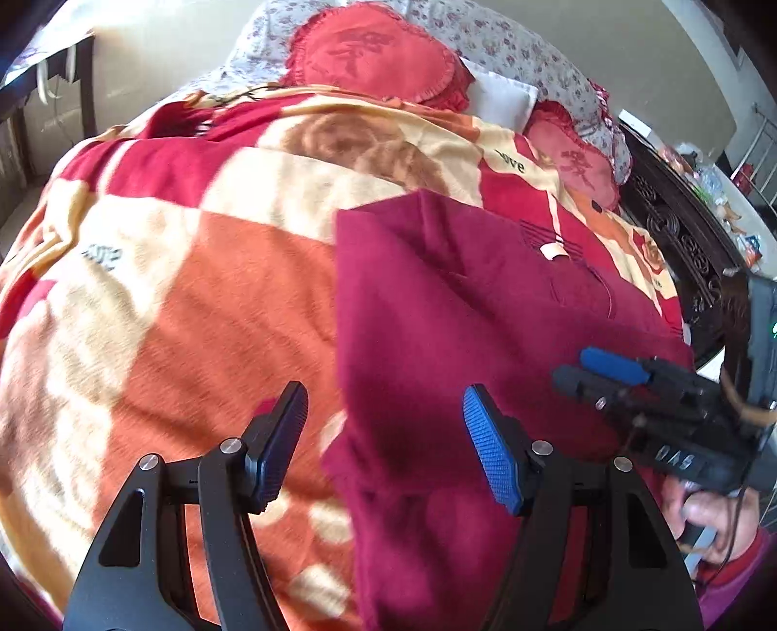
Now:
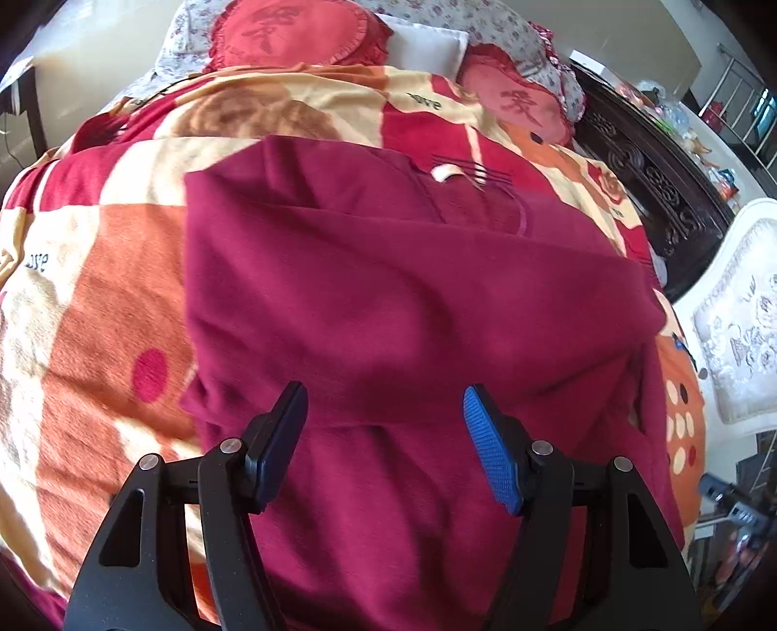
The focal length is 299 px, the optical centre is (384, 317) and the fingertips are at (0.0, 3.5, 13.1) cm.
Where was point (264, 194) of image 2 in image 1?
[425, 253]
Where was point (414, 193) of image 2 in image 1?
[539, 271]
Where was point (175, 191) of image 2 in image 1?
[308, 220]
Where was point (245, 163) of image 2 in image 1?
[402, 215]
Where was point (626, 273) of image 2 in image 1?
[675, 352]
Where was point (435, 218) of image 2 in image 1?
[553, 297]
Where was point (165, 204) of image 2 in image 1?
[296, 233]
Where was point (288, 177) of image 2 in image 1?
[441, 238]
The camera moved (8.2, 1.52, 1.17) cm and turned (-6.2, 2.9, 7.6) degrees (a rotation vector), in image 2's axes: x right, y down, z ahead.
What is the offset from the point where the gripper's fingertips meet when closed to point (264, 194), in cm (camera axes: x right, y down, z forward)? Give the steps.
In image 1: (425, 253)
Lens distortion: too large to triangulate
Estimated depth ≈ 16.0 cm
Right of the camera ≈ -7.3 cm
Down from the camera ≈ -7.4 cm
From the fingertips = (right, down, depth) − fingertips = (-7.3, -7.4, 16.0) − (0.0, 3.5, 13.1) = (-7.3, -10.9, 2.9) cm
Would the fingertips close on that exact spot? no
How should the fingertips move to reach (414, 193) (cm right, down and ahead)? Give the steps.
In image 1: (539, 271)
Lens distortion: too large to triangulate
Estimated depth ≈ 19.7 cm
Right of the camera ≈ 2.1 cm
Down from the camera ≈ -8.7 cm
From the fingertips = (right, down, depth) − fingertips = (2.1, -8.7, 19.7) − (0.0, 3.5, 13.1) = (2.1, -12.2, 6.6) cm
Would the fingertips close on that exact spot? no
